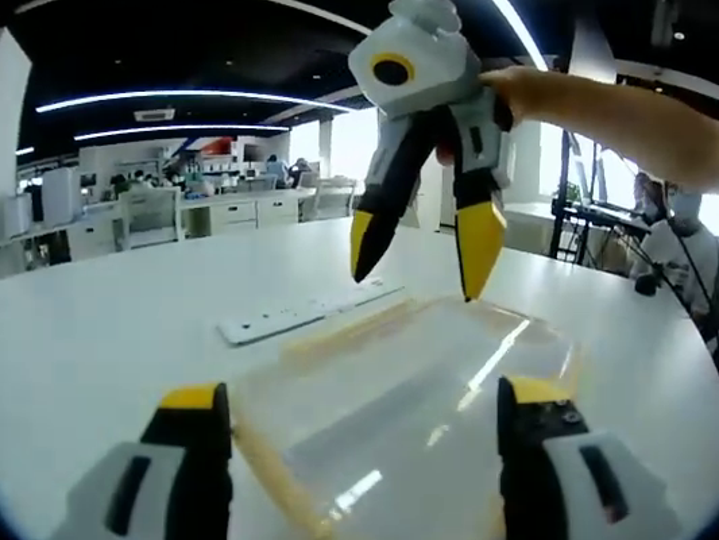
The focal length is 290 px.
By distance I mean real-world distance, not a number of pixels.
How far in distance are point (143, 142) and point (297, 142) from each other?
442.7 cm

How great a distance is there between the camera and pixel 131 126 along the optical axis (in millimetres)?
4672

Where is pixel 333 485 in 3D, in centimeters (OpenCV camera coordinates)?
(-1.6, 13.7, 14.2)

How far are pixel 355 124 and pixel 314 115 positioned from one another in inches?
40.31

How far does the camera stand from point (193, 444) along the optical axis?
65 millimetres

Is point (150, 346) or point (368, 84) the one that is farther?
point (150, 346)

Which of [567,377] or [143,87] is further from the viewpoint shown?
[143,87]

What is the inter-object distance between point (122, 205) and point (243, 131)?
5770mm

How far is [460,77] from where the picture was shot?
0.458ft

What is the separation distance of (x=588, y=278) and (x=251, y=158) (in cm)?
589.9

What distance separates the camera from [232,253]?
0.63m

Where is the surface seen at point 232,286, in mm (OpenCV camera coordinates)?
(-210, 30, 440)

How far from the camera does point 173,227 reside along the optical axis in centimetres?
171.6

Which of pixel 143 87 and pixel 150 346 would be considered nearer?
pixel 150 346

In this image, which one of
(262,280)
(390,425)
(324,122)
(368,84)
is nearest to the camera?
(368,84)

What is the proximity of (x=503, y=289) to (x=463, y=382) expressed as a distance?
0.896 feet

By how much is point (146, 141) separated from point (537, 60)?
8645 millimetres

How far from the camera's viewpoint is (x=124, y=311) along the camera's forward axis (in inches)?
12.46

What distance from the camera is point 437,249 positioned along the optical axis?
709 millimetres

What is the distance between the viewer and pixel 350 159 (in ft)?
20.51

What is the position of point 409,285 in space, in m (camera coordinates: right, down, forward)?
(0.084, 0.026, 0.475)

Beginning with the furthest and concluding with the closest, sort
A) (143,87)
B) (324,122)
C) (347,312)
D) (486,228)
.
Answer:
(324,122) > (143,87) > (347,312) > (486,228)

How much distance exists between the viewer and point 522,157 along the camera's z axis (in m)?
4.25
